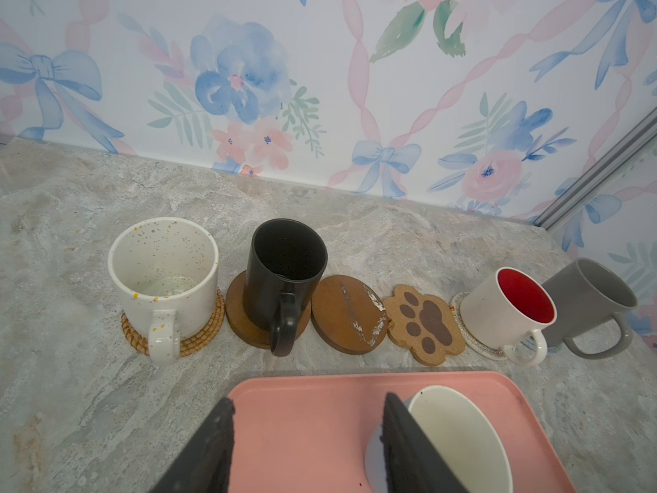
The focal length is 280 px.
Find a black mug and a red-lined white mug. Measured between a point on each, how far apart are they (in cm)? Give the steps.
Black mug: pixel (275, 254), depth ≈ 32.7 cm
Red-lined white mug: pixel (508, 309), depth ≈ 35.6 cm
Offset across the image ≈ 30.5 cm
Depth offset = 35.6 − 32.7 = 2.9 cm
Distance = √(offset across the image² + depth offset²) = √(30.5² + 2.9²) = 30.6 cm
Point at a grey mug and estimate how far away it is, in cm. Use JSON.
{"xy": [593, 296], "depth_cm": 36.8}
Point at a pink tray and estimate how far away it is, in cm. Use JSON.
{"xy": [306, 422], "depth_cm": 28.1}
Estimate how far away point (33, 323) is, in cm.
27.7
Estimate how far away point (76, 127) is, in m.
0.453
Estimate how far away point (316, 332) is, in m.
0.351
